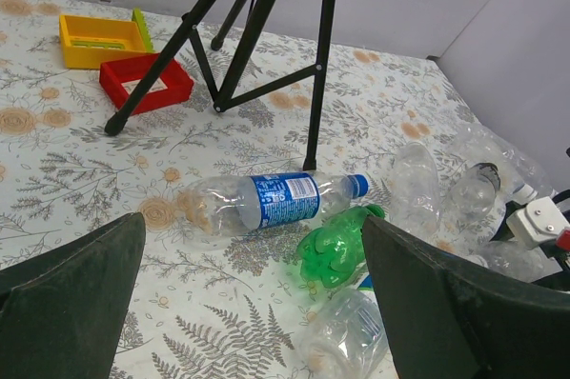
Q1. How much more must the gripper move forward for its fingers to be level with the green bottle seen at (332, 251)?
[1] 4.4 cm
[2] 6.7 cm
[3] 10.2 cm
[4] 15.5 cm
A1. 3

Q2. How much more must the gripper move forward for its fingers to be level with the blue cap seen at (358, 180)?
[1] 57.1 cm
[2] 35.6 cm
[3] 91.5 cm
[4] 22.2 cm
A2. 4

Q3. How much more must the gripper move forward for its fingers to be level with the labelled bottle seen at (230, 206)?
[1] 15.1 cm
[2] 1.5 cm
[3] 3.2 cm
[4] 6.9 cm
A3. 1

